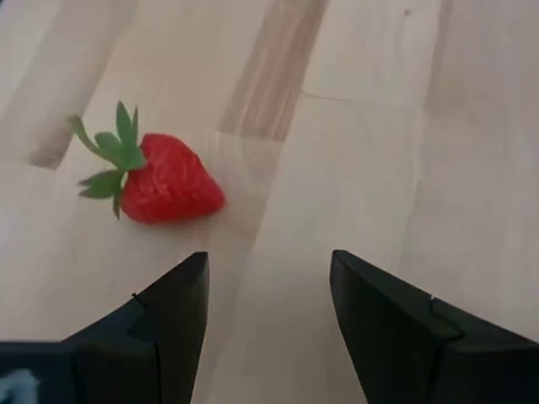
**Question:** Please state the horizontal and vertical adjustment that aligns the gripper's axis with the strawberry. Use metres. Roughly is fine.
**Answer:** left by 0.03 metres and up by 0.02 metres

**Question:** Find the distance between the strawberry and the camera. Use metres. Roughly is fine.
**Answer:** ~0.12 metres

